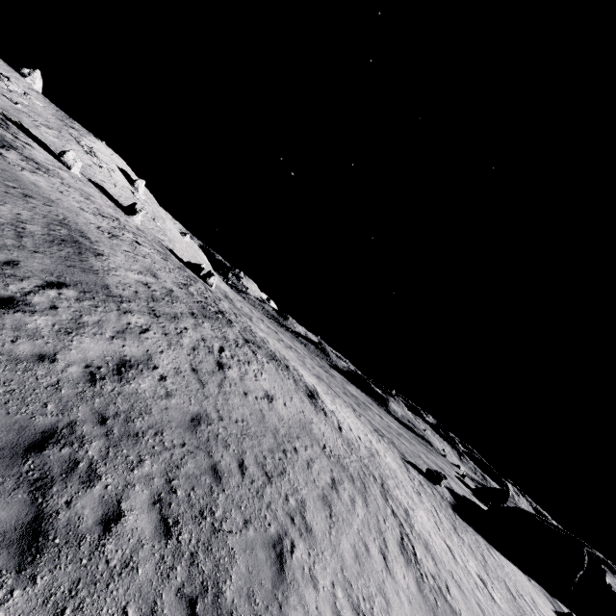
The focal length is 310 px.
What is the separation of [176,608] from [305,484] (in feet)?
21.7

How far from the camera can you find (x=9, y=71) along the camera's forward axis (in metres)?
46.7

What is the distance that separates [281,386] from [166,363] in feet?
29.9

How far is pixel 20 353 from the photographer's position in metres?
6.95

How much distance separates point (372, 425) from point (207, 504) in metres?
35.4

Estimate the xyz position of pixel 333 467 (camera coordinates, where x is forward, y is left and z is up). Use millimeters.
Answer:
(14422, -1194, -7459)

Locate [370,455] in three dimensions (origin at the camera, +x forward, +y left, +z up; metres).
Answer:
(22.25, -4.48, -10.67)

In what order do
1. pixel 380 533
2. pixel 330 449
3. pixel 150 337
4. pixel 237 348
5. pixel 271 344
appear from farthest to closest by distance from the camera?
pixel 271 344
pixel 237 348
pixel 330 449
pixel 380 533
pixel 150 337

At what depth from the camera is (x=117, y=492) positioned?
19.4 feet

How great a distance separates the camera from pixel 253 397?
13.9 meters

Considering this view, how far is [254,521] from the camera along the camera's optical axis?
7.74 meters

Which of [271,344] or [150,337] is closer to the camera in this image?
[150,337]

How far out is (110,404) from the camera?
24.8 ft

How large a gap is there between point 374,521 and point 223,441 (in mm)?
8308

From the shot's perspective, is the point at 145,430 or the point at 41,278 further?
the point at 41,278

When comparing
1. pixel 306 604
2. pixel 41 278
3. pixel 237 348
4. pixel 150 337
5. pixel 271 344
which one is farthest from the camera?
pixel 271 344

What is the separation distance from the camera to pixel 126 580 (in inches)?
191

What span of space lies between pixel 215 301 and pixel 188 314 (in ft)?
36.2

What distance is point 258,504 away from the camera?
8.33 meters

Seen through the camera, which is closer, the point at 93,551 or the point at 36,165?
the point at 93,551

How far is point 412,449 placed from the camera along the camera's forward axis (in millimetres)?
51906

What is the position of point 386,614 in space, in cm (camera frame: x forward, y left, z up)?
(892, -227, -888)

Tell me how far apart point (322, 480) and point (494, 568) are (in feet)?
71.6
